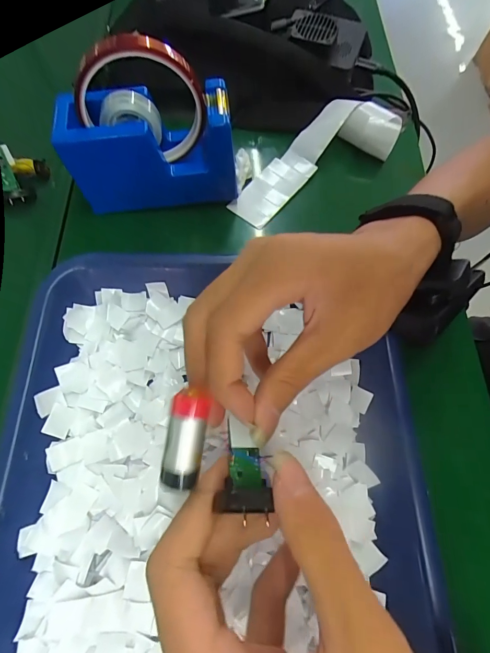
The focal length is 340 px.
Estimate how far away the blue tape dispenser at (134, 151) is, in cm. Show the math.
Edges: (55, 150), (232, 133)
Real size ≈ 14.5 cm
Size in pixels = √((232 − 55)² + (150 − 133)²) = 178 px
Distance from the camera = focal length × real size ÷ size in pixels = 340 × 14.5 ÷ 178 = 27.7 cm
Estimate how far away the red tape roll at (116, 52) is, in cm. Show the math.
Edges: (78, 68), (204, 123)
Real size ≈ 9.7 cm
Size in pixels = √((204 − 78)² + (123 − 68)²) = 137 px
Distance from the camera = focal length × real size ÷ size in pixels = 340 × 9.7 ÷ 137 = 24.1 cm
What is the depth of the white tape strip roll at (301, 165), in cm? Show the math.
Edges: (257, 229), (381, 107)
Real size ≈ 16.4 cm
Size in pixels = √((381 − 257)² + (229 − 107)²) = 174 px
Distance from the camera = focal length × real size ÷ size in pixels = 340 × 16.4 ÷ 174 = 32.0 cm
